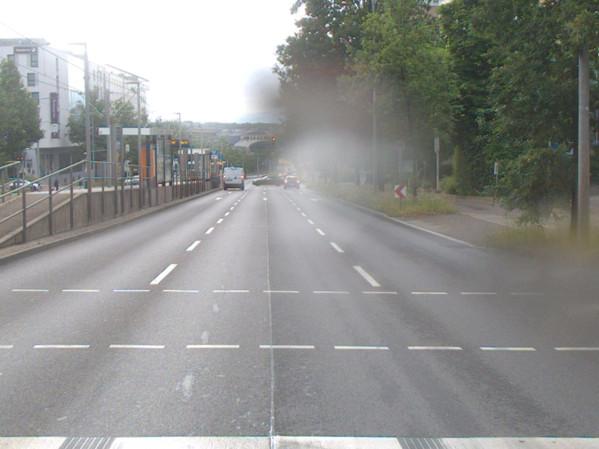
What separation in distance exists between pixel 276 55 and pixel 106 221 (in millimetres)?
22475

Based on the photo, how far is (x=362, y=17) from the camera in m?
45.8

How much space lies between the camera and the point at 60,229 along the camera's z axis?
22.6m

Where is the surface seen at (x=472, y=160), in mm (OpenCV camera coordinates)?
(10188, -3592, 52258)

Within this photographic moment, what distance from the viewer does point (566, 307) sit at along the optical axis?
36.3 feet

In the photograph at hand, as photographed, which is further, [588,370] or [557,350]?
[557,350]

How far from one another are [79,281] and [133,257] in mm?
4072

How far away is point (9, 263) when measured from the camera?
15.8 metres

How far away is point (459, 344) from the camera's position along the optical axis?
855 centimetres

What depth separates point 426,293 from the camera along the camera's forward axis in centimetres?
1236

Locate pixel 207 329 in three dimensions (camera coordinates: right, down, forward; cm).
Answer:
(-97, 105, 940)

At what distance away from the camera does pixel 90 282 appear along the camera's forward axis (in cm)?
1319

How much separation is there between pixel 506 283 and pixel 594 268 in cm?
160

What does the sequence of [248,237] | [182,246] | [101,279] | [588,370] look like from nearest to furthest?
[588,370], [101,279], [182,246], [248,237]

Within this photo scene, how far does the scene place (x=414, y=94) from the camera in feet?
122

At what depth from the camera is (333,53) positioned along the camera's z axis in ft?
162

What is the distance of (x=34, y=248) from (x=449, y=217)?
19.8m

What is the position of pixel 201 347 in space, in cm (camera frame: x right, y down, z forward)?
(-91, 108, 820)

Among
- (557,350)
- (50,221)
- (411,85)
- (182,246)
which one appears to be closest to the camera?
(557,350)

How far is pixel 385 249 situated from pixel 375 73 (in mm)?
18930

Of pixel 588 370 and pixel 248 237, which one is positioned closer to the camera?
pixel 588 370

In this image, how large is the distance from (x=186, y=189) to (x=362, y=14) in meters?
18.5

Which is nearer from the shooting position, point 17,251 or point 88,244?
point 17,251
